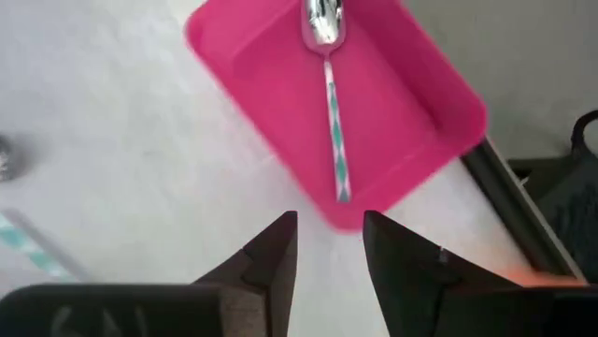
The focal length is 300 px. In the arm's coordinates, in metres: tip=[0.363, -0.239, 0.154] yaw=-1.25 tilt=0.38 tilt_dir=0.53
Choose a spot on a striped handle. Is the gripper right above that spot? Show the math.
Striped handle: at (341, 168)
Spot straight below the gripper: (326, 194)
Offset right in the image ≈ 0.012 m
Offset up in the image ≈ 0.021 m
Image right, in the arm's axes = (cos(yaw), sin(yaw)) = (cos(-1.25), sin(-1.25)) = (0.315, -0.949)
Image up, in the arm's axes = (-sin(yaw), cos(yaw)) = (0.949, 0.315)
Move = offset right × image right + offset up × image up = 0.012 × (0.315, -0.949) + 0.021 × (0.949, 0.315) = (0.024, -0.005) m
Goal = tip + move = (0.363, -0.239) + (0.024, -0.005) = (0.387, -0.244) m
Length of the move = √(0.024² + (-0.005)²) = 0.025 m
Lined up (within 0.02 m)? 0.025 ≥ 0.02, so no
